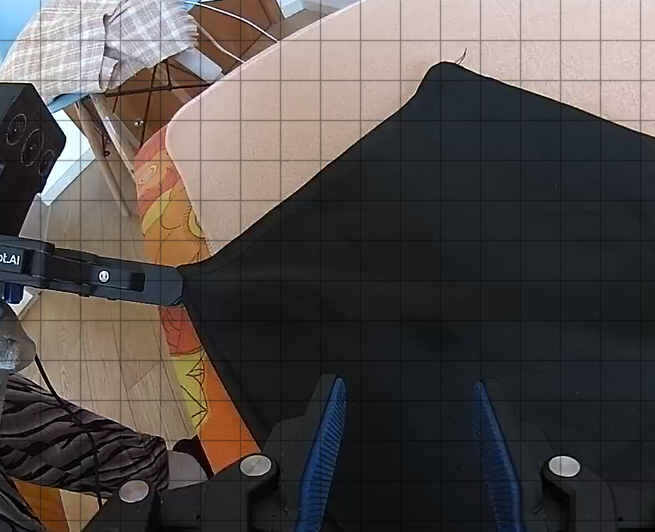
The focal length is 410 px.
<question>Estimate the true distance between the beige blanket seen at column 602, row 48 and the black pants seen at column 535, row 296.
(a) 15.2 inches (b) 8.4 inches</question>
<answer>b</answer>
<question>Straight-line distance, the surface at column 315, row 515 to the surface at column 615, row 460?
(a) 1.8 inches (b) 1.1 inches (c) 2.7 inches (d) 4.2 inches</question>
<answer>d</answer>
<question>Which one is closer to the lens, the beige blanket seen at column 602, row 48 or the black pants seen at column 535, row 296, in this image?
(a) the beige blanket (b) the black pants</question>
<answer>b</answer>
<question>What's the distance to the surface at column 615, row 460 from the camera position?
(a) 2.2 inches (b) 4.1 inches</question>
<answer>b</answer>
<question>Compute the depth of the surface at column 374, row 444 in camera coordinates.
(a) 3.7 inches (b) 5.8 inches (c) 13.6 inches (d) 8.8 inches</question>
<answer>b</answer>
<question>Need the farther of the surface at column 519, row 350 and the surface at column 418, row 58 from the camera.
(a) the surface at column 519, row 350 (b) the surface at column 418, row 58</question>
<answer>b</answer>
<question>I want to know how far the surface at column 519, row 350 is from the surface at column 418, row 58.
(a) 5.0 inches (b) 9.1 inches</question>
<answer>b</answer>
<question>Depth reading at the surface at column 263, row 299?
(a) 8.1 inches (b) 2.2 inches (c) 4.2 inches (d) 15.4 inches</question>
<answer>a</answer>
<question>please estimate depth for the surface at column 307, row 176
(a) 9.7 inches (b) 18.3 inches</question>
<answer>a</answer>
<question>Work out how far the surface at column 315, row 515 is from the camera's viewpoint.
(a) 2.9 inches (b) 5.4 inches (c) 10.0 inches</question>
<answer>a</answer>
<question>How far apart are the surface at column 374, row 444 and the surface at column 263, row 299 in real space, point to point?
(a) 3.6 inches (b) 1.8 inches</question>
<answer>a</answer>
